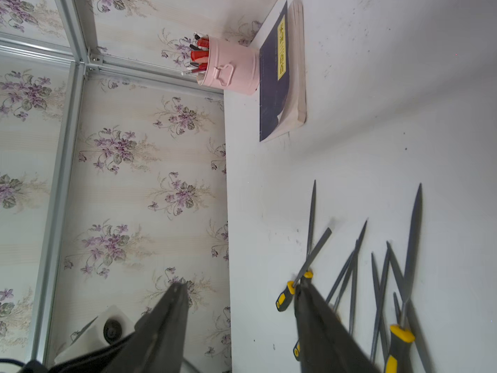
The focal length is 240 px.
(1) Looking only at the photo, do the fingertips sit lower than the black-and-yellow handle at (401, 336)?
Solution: no
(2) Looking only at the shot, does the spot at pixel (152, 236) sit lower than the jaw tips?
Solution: no
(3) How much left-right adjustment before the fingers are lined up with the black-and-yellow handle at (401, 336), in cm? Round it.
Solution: right by 14cm
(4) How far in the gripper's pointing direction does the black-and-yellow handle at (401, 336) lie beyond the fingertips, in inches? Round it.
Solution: 2in
